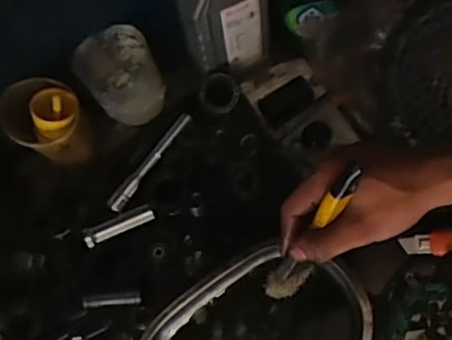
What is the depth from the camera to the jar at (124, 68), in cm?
59.7
